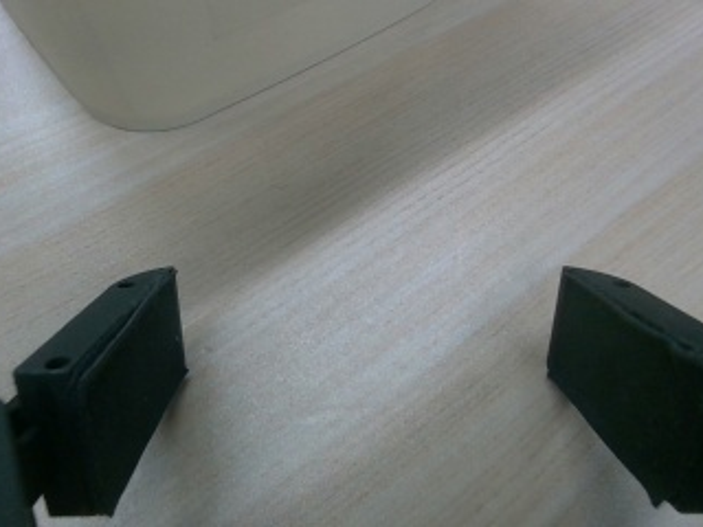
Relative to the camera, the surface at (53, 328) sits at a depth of 4.1 in.
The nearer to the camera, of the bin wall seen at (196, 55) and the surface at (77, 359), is the surface at (77, 359).
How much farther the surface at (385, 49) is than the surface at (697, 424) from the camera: 3.7 in.
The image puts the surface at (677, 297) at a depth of 4.6 in.
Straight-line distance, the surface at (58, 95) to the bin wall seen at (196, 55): 2.1 in.
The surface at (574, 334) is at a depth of 3.4 in.
